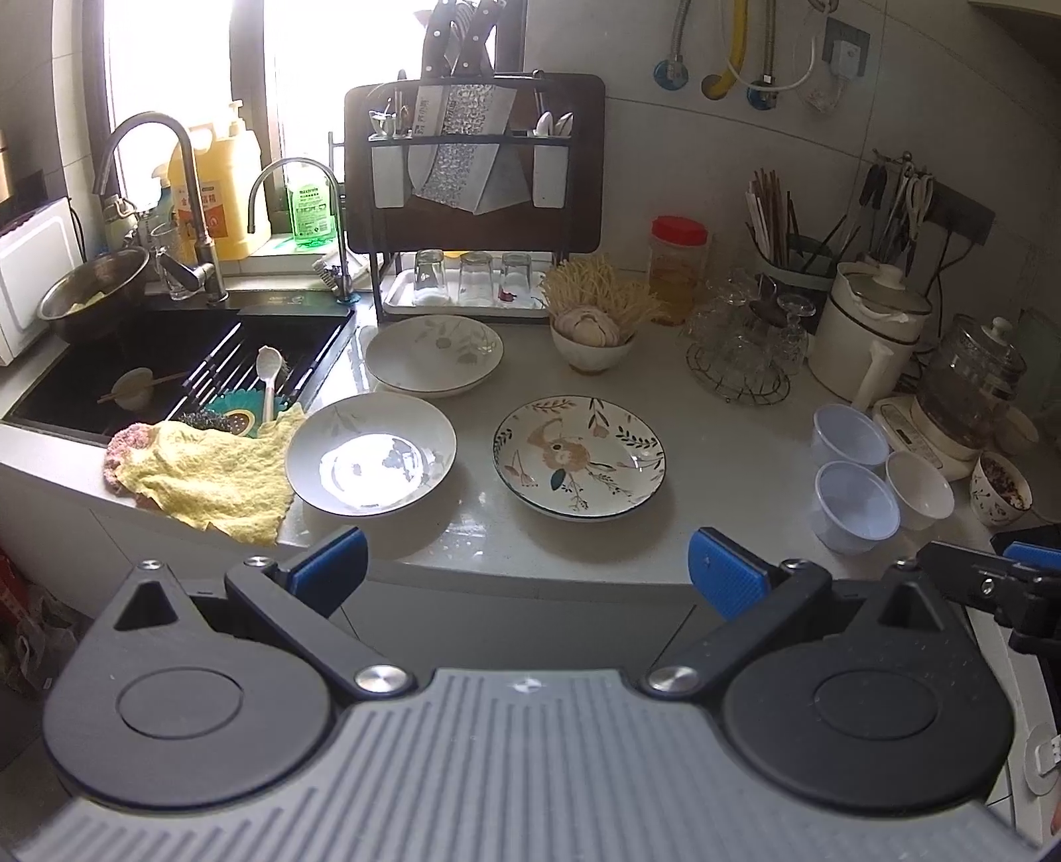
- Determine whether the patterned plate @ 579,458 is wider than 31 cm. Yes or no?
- No.
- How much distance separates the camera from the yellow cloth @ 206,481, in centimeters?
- 46.9 cm.
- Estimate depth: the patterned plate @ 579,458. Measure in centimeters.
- 54.0 cm.
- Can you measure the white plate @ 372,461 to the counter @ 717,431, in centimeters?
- 41.5 cm.
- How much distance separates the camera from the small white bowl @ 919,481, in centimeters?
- 50.9 cm.
